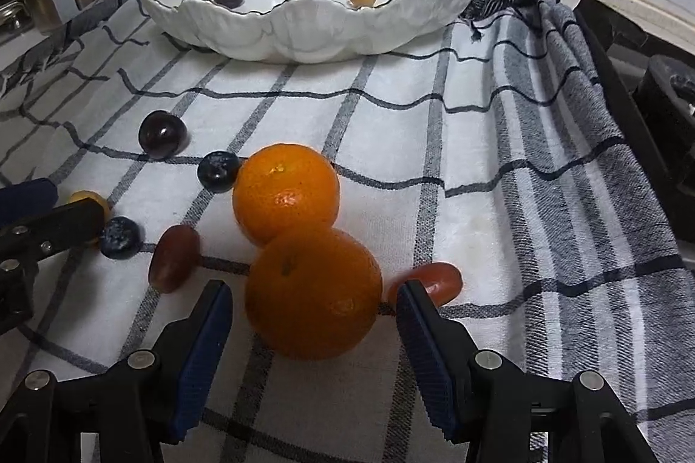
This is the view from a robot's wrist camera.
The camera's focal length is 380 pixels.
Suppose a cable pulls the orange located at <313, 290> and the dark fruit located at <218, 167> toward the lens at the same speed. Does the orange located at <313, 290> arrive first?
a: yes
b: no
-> a
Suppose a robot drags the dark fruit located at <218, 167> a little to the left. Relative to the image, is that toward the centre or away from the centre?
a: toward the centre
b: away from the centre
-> b
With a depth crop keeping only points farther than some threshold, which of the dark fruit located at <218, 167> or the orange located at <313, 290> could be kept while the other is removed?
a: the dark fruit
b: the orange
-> a
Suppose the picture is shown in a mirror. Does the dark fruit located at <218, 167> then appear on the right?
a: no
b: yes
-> b
